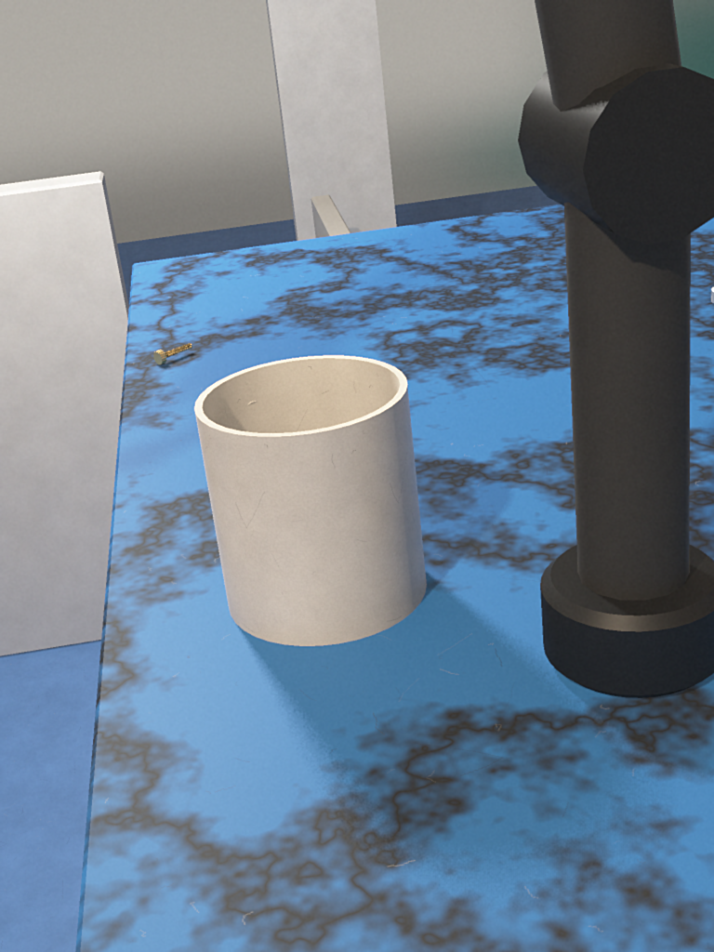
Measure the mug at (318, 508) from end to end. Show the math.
Physical span ≈ 12.7 cm
Edges: (294, 358), (341, 642)
Span in pixels = sqrt((341 - 294)^2 + (642 - 358)^2) = 288 px
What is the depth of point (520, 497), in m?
0.622
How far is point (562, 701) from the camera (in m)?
0.468
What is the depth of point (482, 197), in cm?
487.1
